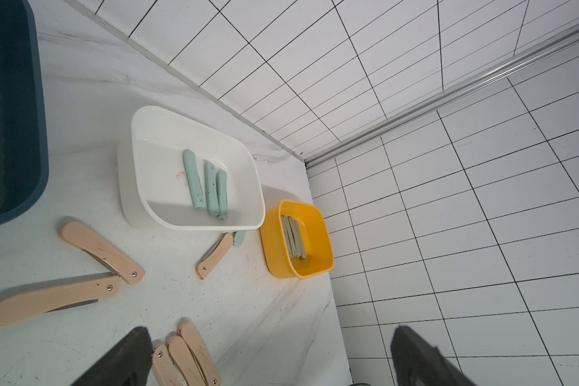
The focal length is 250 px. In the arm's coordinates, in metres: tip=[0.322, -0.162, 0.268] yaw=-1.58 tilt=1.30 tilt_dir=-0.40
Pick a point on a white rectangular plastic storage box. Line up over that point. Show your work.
White rectangular plastic storage box: pixel (156, 200)
Spot straight below the gripper: (31, 368)
Gap right in the image ≈ 0.058 m
Gap up in the image ≈ 0.193 m
Image right, in the arm's axes = (cos(yaw), sin(yaw)) = (cos(-1.58), sin(-1.58)) = (-0.009, -1.000)
Image up, in the arm's axes = (-sin(yaw), cos(yaw)) = (1.000, -0.009)
Move = gap right · image right + gap up · image up = 0.058 · (-0.009, -1.000) + 0.193 · (1.000, -0.009) = (0.192, -0.060) m
New position = tip + move = (0.322, -0.162) + (0.192, -0.060) = (0.514, -0.222) m
Length of the move = √(0.192² + (-0.060)²) = 0.201 m
Already lined up (within 0.02 m)? 0.201 ≥ 0.02, so no
